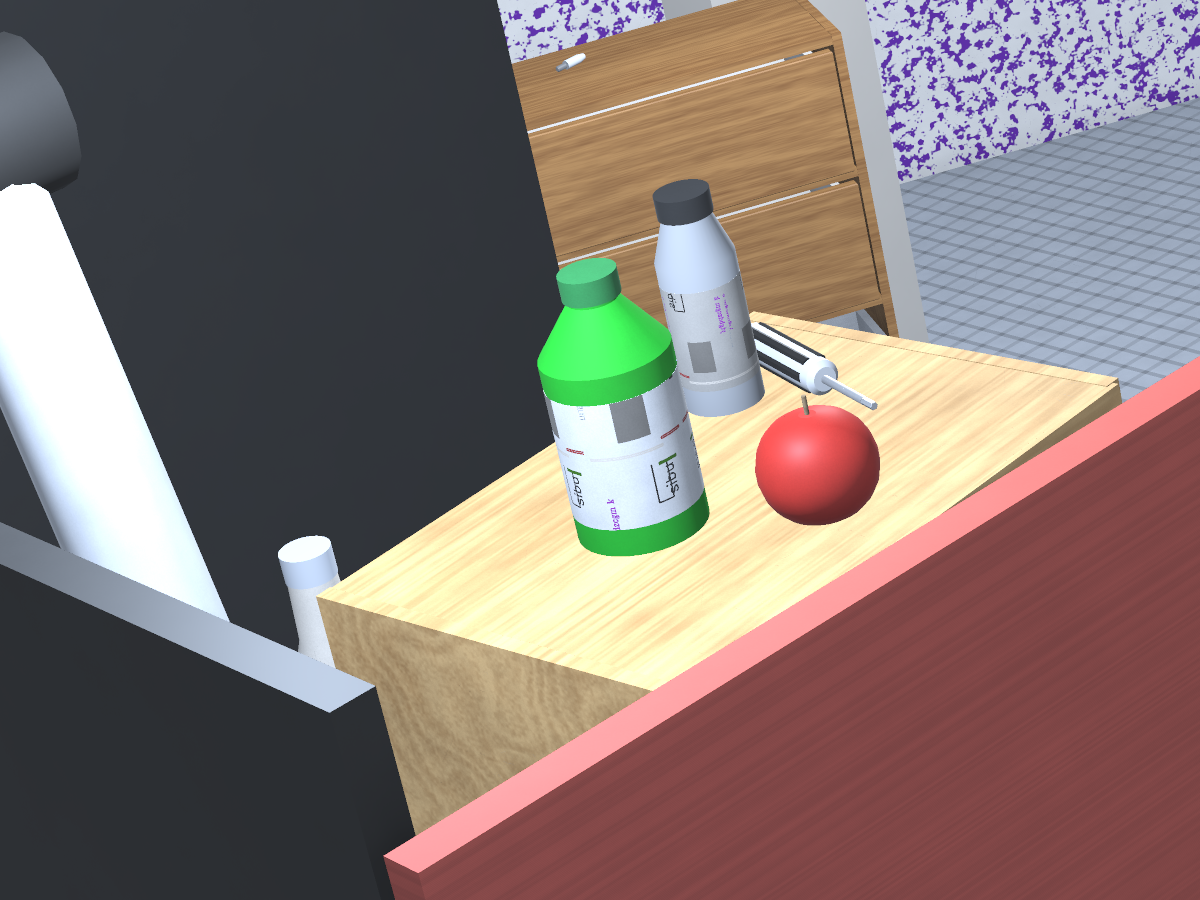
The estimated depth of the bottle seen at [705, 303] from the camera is 1.97 m.
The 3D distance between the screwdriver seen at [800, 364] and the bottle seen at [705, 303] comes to 0.06 m.
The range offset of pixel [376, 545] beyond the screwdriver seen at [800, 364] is 0.58 m.
